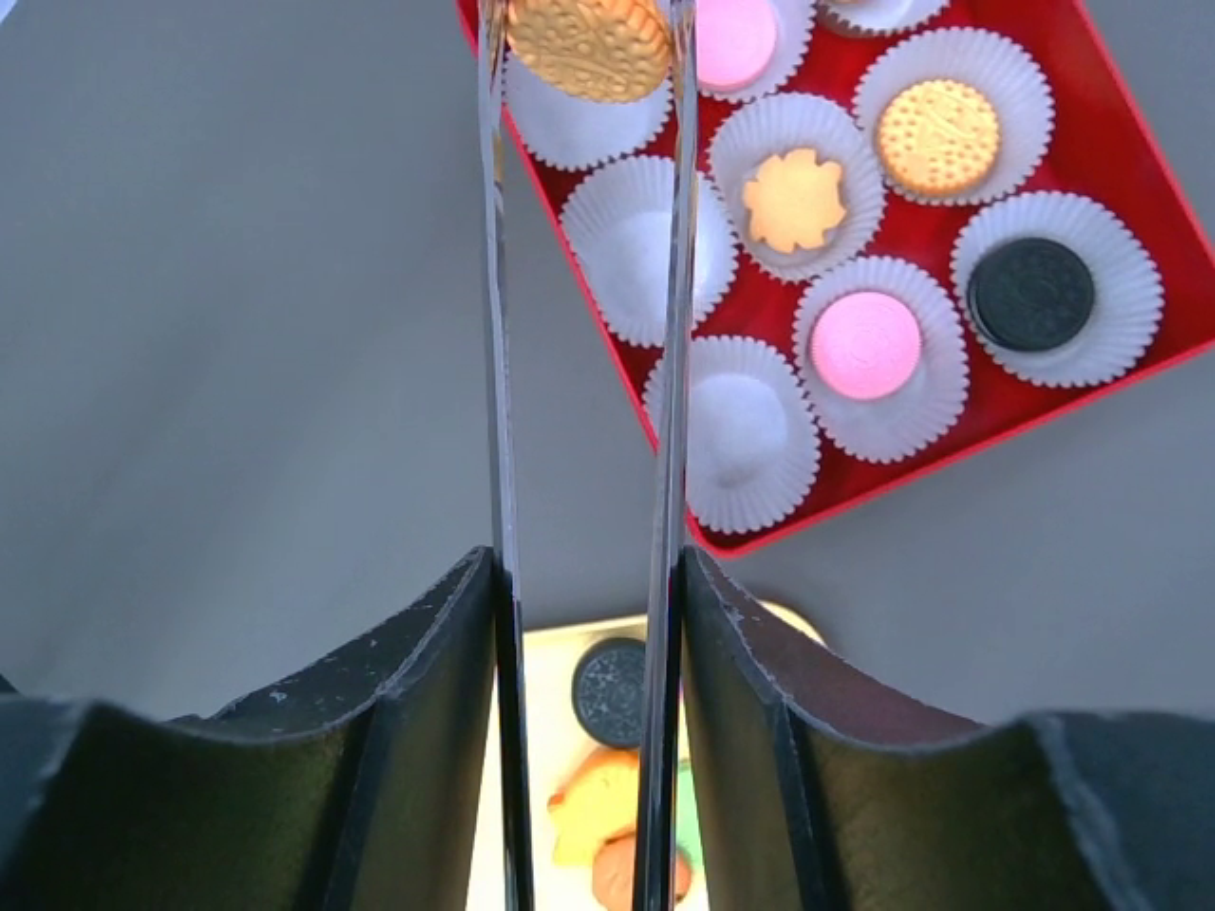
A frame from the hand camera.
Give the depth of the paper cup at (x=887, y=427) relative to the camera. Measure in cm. 29.8cm
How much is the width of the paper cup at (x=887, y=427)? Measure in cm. 6.2cm
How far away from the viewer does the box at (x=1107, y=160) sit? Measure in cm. 27.1cm
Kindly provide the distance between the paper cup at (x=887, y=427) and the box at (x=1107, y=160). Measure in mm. 124mm
